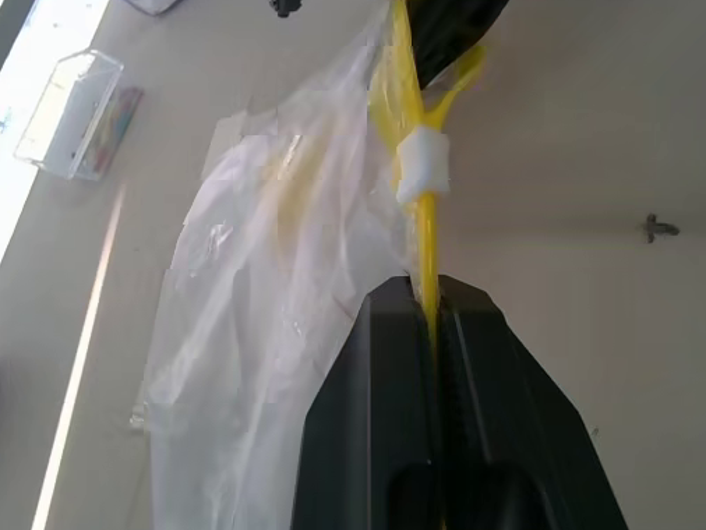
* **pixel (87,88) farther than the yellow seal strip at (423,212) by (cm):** 36
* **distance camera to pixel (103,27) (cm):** 67
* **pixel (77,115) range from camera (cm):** 45
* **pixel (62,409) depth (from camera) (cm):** 32
